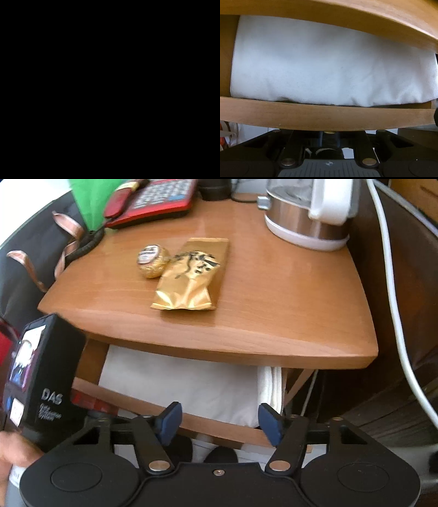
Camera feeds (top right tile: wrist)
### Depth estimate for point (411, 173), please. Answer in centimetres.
4.7 cm

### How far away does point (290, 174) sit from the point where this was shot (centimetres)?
5.2 cm

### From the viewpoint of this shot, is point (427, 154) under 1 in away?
no

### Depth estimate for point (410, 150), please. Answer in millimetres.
63 mm

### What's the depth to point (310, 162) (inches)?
2.5 in

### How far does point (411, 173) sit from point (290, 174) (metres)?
0.056 m

